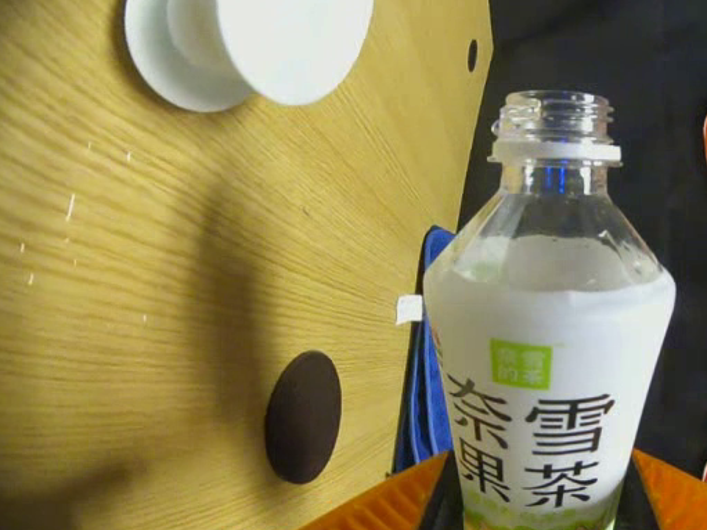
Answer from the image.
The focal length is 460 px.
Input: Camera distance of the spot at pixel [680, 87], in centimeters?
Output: ~45.7 centimeters
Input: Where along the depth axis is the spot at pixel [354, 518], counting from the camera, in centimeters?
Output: ~9.9 centimeters
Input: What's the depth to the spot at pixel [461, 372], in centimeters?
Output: ~8.3 centimeters
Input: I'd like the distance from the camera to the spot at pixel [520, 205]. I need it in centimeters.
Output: ~8.3 centimeters
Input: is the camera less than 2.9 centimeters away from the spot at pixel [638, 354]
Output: No
